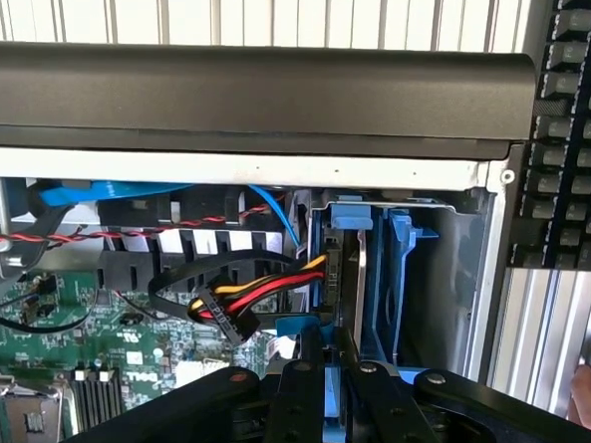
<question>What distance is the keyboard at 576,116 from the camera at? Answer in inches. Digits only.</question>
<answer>10.8</answer>
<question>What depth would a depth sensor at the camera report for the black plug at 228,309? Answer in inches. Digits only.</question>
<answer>5.3</answer>
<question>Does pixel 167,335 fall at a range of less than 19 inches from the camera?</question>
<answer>Yep.</answer>
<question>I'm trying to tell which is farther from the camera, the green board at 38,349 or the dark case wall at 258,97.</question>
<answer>green board</answer>
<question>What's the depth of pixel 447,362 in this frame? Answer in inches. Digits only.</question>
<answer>7.6</answer>
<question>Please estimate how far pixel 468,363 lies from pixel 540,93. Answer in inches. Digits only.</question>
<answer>8.4</answer>
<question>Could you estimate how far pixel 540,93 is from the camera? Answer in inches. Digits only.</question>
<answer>10.9</answer>
